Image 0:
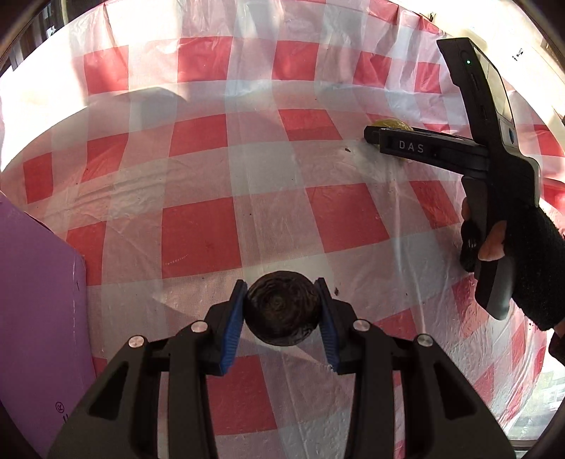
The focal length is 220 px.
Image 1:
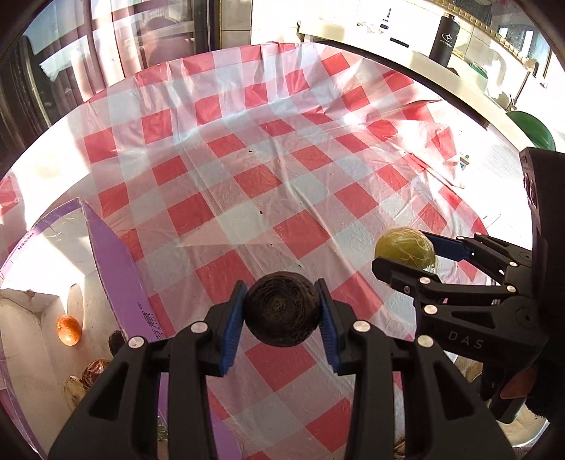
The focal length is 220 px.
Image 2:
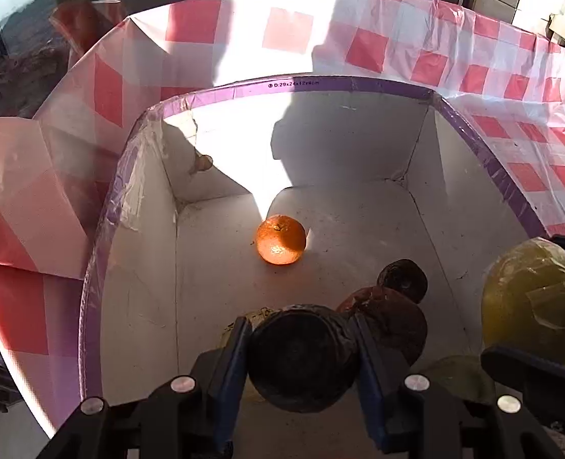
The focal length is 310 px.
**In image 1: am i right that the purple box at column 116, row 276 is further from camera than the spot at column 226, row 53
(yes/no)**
No.

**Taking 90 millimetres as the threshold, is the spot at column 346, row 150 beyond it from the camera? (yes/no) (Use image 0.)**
Yes.

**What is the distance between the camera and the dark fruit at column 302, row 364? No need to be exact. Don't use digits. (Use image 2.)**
Ninety-three millimetres.

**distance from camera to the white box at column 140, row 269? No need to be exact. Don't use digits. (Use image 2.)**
One hundred ninety-two millimetres.

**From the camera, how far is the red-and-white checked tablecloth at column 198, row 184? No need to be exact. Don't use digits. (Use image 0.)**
One hundred sixty-three millimetres.

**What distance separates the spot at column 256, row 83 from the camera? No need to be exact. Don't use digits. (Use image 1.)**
Three hundred seventy-eight millimetres.

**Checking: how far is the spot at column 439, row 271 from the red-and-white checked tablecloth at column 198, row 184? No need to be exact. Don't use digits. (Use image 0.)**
Two hundred seventeen millimetres.

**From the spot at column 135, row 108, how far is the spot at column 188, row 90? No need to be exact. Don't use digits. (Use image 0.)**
Sixty-five millimetres.

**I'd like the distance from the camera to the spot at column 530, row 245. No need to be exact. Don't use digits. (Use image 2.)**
Ninety-six millimetres.

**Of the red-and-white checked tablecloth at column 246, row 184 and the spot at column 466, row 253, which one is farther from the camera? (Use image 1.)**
The red-and-white checked tablecloth at column 246, row 184.

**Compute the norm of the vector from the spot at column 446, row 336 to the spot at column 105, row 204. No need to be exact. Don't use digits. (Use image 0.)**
Three hundred sixteen millimetres.

